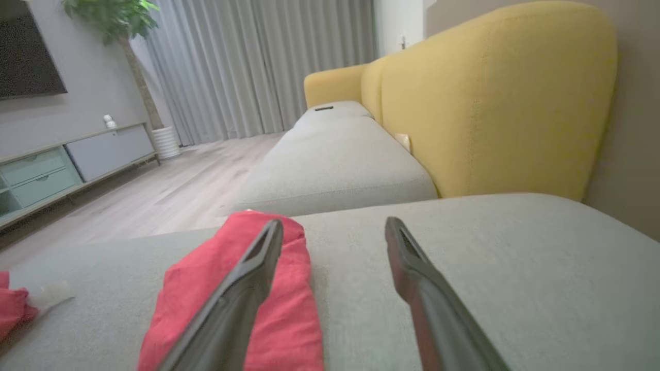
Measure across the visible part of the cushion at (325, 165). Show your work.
Actual size ~ 50.0 cm
Edge pixels: (250, 175), (411, 155)
Size in the image = sqrt((411 - 250)**2 + (175 - 155)**2) = 162 px
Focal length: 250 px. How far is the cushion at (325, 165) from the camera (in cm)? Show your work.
Depth = focal length * actual size / size in the image = 250 * 50.0 / 162 = 77.2 cm
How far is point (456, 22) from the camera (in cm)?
114.1
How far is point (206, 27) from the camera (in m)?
3.196
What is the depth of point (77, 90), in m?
2.280
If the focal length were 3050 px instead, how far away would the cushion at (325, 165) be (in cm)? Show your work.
Depth = focal length * actual size / size in the image = 3050 * 50.0 / 162 = 941.4 cm
